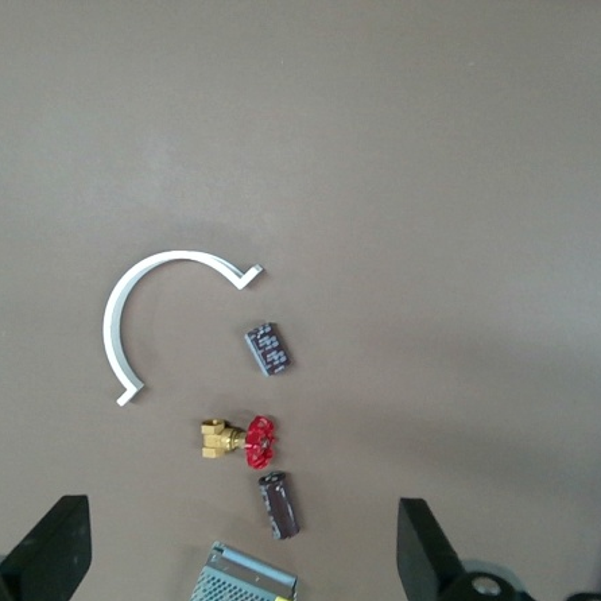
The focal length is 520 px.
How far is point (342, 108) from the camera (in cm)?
49.8
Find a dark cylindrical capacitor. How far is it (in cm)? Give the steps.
Location: (274, 484)
Edge pixels: (270, 473), (286, 537)
Size in pixels = sqrt((286 - 270)^2 + (537 - 473)^2) = 66 px
Actual size ≈ 6.6 cm
Distance = focal length * actual size / size in pixels = 520 * 6.6 / 66 = 52.0 cm
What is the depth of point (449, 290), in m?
0.51
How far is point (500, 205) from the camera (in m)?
0.49
